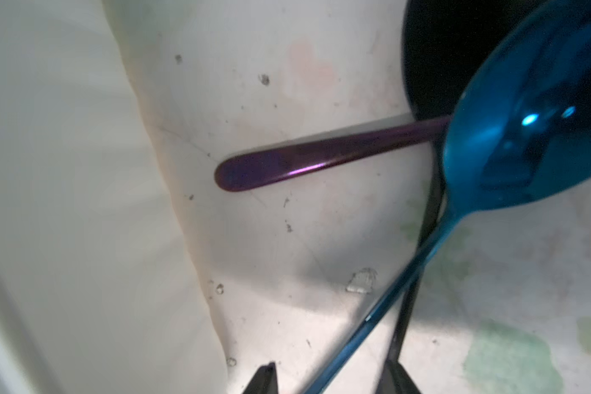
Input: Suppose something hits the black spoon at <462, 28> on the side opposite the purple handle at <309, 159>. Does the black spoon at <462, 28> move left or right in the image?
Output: left
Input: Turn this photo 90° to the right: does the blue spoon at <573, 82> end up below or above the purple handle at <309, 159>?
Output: below
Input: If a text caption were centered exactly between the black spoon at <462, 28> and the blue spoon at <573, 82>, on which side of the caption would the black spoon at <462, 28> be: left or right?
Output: left
